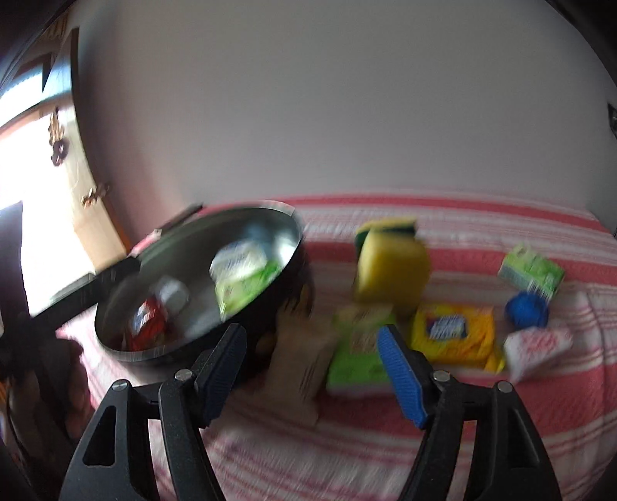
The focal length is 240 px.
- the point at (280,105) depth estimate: 351 mm.
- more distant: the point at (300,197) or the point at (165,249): The point at (300,197).
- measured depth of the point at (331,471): 104 mm.
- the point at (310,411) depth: 138 mm.
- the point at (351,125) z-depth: 349 mm.
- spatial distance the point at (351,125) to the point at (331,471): 440 mm.
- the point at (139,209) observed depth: 632 mm.
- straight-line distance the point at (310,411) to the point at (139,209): 808 mm.
